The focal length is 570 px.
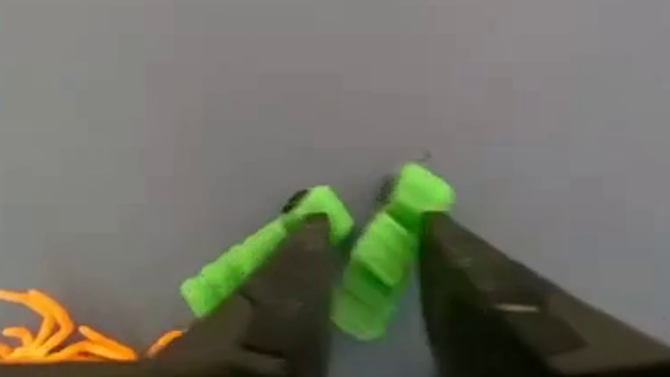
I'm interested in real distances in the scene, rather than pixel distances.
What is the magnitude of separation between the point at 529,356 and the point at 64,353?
0.275 ft

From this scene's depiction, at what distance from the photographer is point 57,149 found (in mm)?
111

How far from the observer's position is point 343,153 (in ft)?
0.38

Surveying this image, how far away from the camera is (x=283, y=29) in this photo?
117 mm

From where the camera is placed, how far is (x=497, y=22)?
0.12 metres

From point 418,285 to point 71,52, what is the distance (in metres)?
0.08

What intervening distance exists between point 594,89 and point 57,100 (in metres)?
0.11

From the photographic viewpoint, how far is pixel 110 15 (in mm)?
114

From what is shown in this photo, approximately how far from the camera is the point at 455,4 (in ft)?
0.40

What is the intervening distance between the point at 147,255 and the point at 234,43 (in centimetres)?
4.6

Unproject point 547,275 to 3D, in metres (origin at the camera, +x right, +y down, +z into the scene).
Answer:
(0.043, 0.017, 0.119)

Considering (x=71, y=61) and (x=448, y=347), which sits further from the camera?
(x=71, y=61)

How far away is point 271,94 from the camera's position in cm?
11.6

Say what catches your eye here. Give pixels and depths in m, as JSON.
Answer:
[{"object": "small green trinket", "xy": [377, 252], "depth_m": 0.105}, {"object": "orange spider-like trinket", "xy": [41, 331], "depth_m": 0.107}]

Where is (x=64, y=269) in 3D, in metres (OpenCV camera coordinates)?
(-0.052, 0.016, 0.110)

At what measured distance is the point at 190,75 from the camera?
0.12 m
